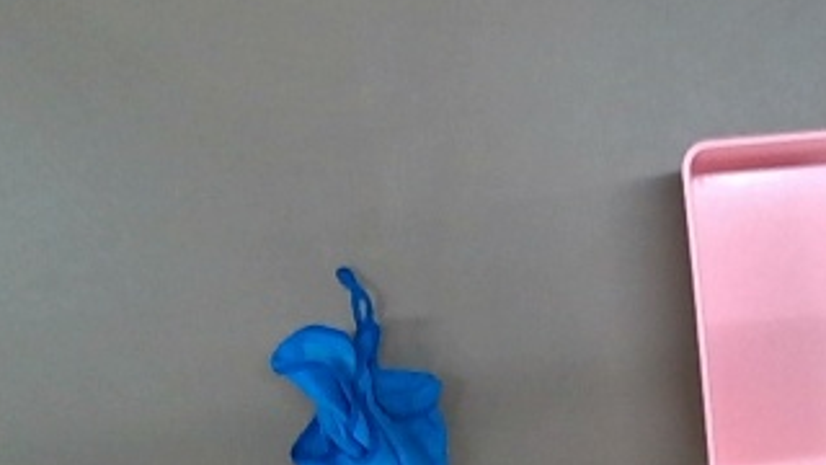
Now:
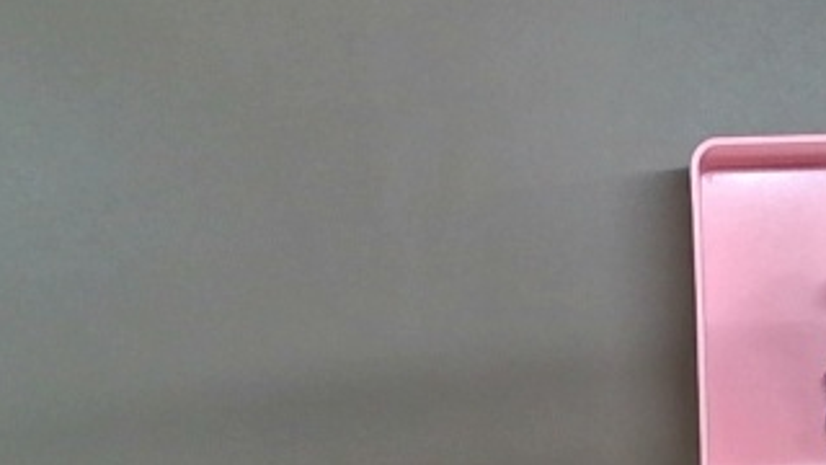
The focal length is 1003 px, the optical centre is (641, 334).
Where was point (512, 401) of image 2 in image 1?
[518, 412]
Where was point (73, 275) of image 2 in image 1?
[76, 311]
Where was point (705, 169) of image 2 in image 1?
[697, 172]
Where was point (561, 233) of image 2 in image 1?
[557, 243]
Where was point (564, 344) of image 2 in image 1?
[566, 353]
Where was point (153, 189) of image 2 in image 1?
[151, 222]
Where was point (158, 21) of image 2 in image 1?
[148, 56]
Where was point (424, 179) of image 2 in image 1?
[419, 197]
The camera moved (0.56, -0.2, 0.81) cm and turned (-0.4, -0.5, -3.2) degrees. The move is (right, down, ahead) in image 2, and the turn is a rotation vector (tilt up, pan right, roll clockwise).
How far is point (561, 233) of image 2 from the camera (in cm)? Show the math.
Same point in image 1: (557, 243)
Lens distortion: small
Corrected for the turn = (557, 243) rotated by (0.4, 0.5, 3.2) degrees = (571, 232)
Shift in x = 571 - 561 = 10 px
Pixels from centre = 571 - 641 = -70 px
Depth = (focal length × move right - pixels from centre × move ahead) / shift = (1003 × 0.56 - (-70) × 0.81) / 10 = (561.68 - (-56.7)) / 10 = 618.38 / 10 = 61.8 cm
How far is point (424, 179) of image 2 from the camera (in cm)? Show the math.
Same point in image 1: (419, 197)
Lens distortion: small
Corrected for the turn = (419, 197) rotated by (0.4, 0.5, 3.2) degrees = (436, 178)
Shift in x = 436 - 424 = 12 px
Pixels from centre = 436 - 641 = -205 px
Depth = (focal length × move right - pixels from centre × move ahead) / shift = (1003 × 0.56 - (-205) × 0.81) / 12 = (561.68 - (-166.05)) / 12 = 727.73 / 12 = 60.6 cm
